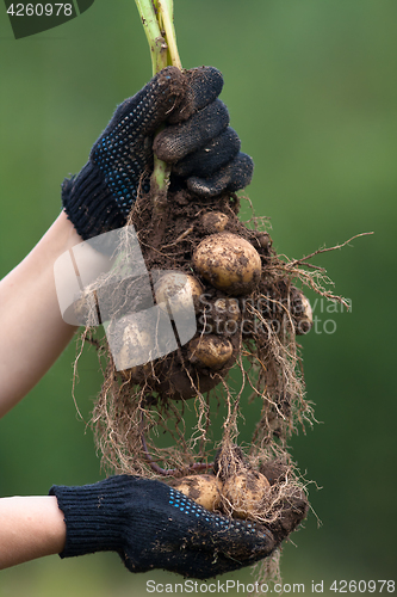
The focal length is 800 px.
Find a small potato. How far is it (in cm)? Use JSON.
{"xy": [228, 263], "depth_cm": 73.6}
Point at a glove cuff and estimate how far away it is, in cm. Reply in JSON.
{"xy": [93, 516], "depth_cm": 69.8}
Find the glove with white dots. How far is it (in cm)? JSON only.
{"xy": [157, 528], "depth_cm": 69.7}
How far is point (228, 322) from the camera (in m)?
0.750
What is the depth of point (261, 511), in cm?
73.9
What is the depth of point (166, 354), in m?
0.748
